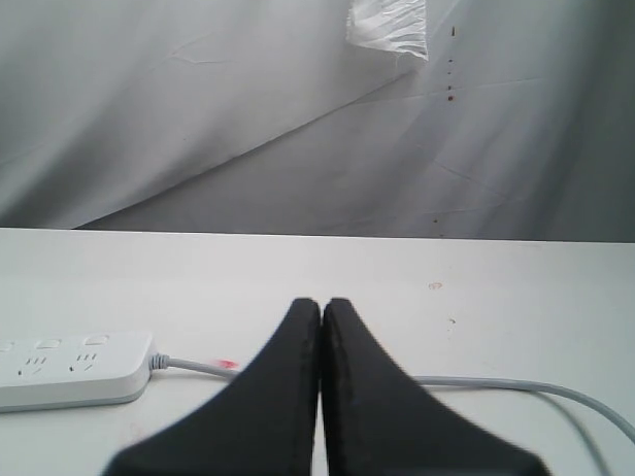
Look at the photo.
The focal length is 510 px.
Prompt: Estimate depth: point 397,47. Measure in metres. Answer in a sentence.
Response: The z-distance from the camera to point 397,47 is 0.903 metres.

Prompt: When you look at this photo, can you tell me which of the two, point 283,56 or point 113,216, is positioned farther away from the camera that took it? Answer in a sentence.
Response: Checking point 283,56 against point 113,216, the farther from the camera turns out to be point 113,216.

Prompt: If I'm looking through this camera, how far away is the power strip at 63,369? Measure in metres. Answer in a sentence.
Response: The scene depth at the power strip at 63,369 is 0.435 metres.

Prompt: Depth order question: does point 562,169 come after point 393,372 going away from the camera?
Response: Yes.

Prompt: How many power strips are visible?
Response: Just one

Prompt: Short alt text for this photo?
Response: Power strip and grey cord on a white table

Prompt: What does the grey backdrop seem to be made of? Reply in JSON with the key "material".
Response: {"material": "plastic or fabric sheeting"}

